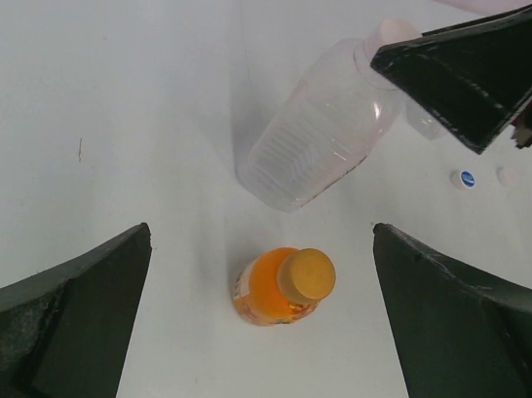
Query: to avoid bumping into the largest bottle at (341, 108), should the gripper go left or right?
(A) left
(B) right
Result: A
Query: Is the cap at (306, 274) positioned to the left of the end effector?
(A) Yes
(B) No
Result: B
Query: Based on the image, should the gripper go right or left to steer clear of the small orange bottle at (285, 284)?
(A) right
(B) left
Result: B
Query: To place the largest bottle at (341, 108) at the small orange bottle at (285, 284), would a person move it down or up in the picture?
(A) up
(B) down
Result: B
Query: In image coordinates, must the cap at (306, 274) move up or down to reach the largest bottle at (341, 108)?
(A) up
(B) down
Result: A
